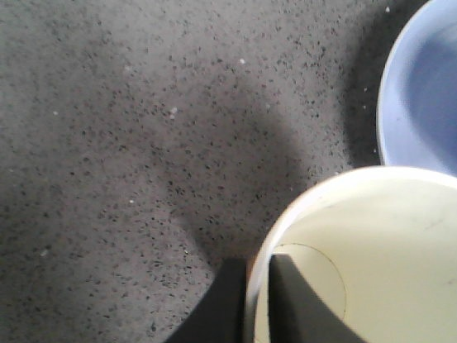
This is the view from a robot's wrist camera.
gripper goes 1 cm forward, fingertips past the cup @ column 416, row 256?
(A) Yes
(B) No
(B) No
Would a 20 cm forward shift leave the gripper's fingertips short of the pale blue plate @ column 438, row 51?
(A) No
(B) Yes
(A) No
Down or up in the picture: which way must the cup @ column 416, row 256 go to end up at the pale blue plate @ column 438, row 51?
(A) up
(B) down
(A) up
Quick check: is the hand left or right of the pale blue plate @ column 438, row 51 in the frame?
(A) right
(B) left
(B) left
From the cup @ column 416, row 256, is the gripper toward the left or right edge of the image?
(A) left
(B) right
(A) left
